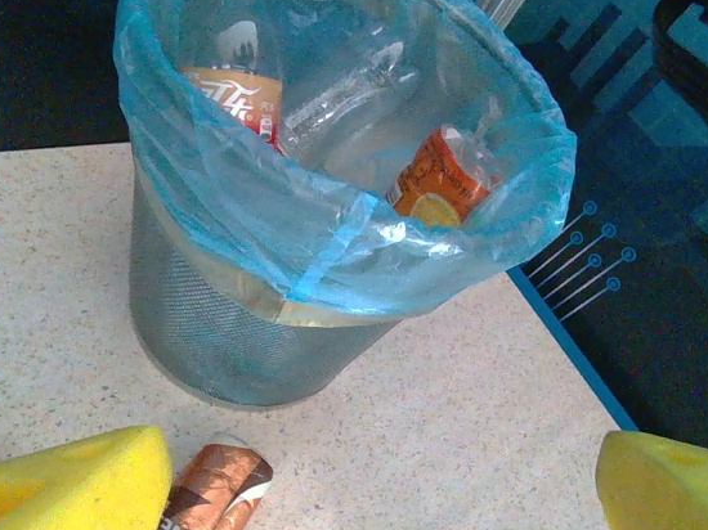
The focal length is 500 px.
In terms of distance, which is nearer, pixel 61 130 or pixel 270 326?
pixel 270 326

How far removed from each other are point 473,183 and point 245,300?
14.1 centimetres

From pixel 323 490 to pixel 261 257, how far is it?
26.5cm

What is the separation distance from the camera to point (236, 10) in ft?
1.010

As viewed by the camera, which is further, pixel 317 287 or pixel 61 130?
pixel 61 130

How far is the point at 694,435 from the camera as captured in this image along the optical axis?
570 millimetres

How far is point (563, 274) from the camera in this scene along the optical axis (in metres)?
0.661

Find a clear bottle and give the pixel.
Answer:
[349,86]

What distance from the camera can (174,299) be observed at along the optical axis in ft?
1.052

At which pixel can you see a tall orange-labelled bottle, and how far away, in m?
(227, 93), 0.285 m

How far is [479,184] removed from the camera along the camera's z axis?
280 millimetres

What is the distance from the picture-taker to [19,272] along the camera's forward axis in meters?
0.417

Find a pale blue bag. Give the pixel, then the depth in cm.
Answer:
(349, 241), 20.5 cm

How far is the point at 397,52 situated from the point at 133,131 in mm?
192

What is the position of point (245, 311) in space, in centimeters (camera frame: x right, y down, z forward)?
(-6.3, 2.7, 29.2)

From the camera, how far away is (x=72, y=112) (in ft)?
1.569

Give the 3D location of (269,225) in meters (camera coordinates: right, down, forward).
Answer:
(-0.035, -0.016, 0.211)

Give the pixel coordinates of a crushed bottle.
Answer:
(439, 183)

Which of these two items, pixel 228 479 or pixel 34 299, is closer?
pixel 228 479

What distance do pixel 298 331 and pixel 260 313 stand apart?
0.033 metres

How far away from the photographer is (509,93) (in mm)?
323
